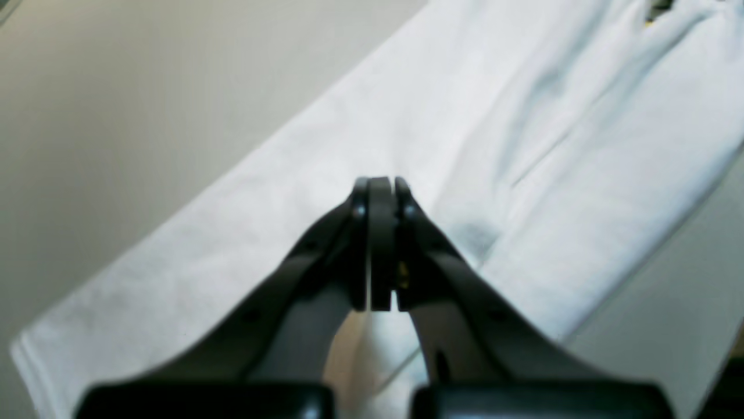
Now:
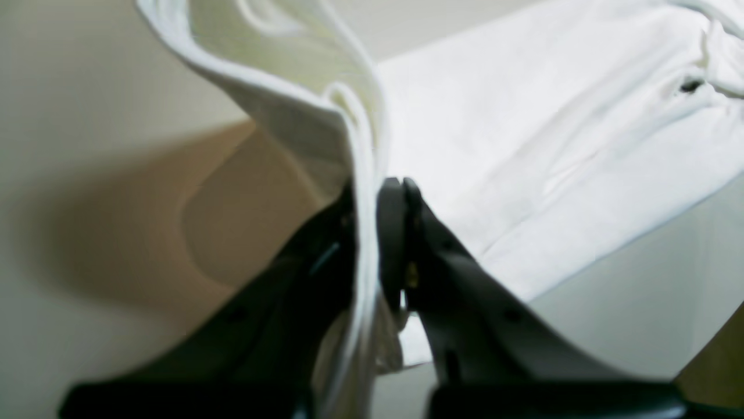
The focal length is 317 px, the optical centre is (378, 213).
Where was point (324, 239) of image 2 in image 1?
on the gripper
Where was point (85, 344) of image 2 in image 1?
out of view
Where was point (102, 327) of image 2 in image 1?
out of view
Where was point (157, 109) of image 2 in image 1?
[30, 258]
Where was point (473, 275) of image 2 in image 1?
on the gripper
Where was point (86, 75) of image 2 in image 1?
out of view
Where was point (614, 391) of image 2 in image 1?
on the gripper
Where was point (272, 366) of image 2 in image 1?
on the gripper
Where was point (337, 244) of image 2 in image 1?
on the gripper
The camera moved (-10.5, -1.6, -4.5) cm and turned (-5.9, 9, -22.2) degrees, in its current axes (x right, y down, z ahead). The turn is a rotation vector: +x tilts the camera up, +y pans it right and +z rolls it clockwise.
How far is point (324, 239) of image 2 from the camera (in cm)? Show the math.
In image 1: it moves with the camera, so can't triangulate
Estimated depth ≈ 8.8 cm
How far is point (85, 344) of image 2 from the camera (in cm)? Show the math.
In image 1: out of view, so can't triangulate
Estimated depth ≈ 17.5 cm
